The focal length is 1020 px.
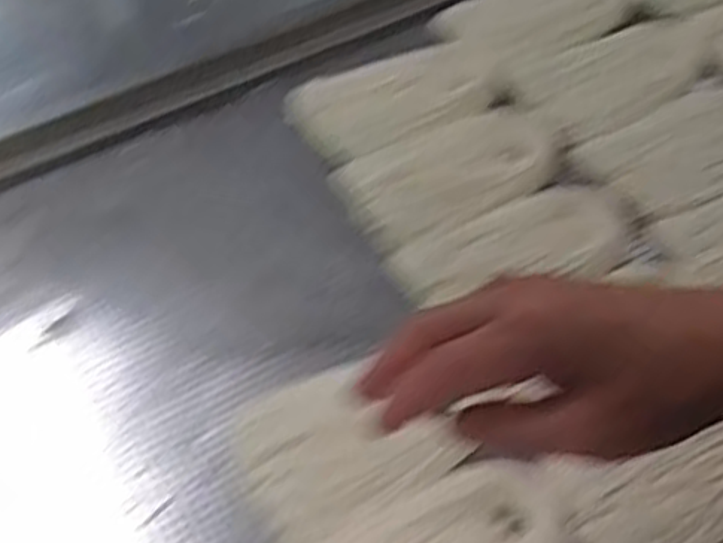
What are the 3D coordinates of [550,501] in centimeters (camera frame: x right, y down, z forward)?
(9.7, 11.8, 52.0)

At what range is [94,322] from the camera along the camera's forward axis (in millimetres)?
654

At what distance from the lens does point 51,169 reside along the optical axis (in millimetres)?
730

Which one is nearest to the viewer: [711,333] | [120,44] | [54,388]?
[711,333]

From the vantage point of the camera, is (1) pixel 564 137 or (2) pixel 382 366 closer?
(2) pixel 382 366

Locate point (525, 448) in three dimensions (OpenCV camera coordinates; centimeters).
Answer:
(6.6, 7.1, 40.4)

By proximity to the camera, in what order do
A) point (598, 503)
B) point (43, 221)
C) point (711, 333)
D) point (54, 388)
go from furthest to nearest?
point (43, 221) > point (54, 388) > point (598, 503) > point (711, 333)

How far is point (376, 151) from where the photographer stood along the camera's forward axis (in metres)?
0.689

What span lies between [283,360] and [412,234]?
0.393ft

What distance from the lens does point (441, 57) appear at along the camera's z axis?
74.3cm

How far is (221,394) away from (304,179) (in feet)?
0.589

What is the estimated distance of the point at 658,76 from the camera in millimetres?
742

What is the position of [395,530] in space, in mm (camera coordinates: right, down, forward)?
(18, 134, 522)

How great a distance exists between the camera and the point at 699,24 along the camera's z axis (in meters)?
0.768

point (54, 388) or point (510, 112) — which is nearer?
point (54, 388)

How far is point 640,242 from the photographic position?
2.087ft

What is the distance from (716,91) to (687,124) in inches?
2.09

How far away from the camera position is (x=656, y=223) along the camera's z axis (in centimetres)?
65.0

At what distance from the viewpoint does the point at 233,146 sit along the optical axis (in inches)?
28.80

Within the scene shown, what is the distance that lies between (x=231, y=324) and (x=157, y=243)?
0.107 meters

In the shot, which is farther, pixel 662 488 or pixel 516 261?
pixel 516 261

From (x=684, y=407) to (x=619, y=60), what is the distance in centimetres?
46.1

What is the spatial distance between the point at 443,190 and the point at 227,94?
0.183 m
